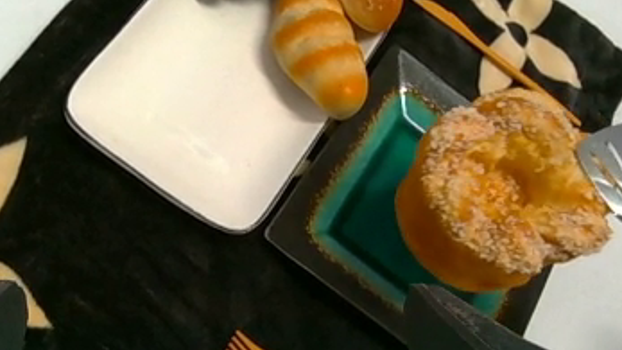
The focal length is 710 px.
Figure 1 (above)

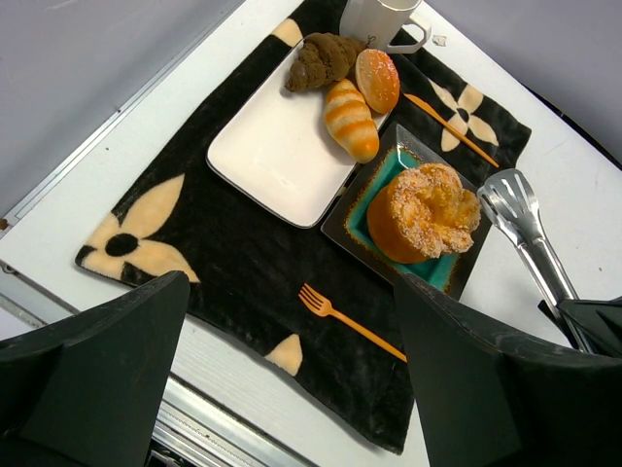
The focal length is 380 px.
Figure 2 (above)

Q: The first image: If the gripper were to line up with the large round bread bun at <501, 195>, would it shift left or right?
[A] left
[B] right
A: [B]
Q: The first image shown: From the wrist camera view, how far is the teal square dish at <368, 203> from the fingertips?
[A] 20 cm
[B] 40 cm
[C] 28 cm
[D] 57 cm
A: [B]
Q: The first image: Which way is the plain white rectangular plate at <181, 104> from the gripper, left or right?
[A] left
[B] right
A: [A]
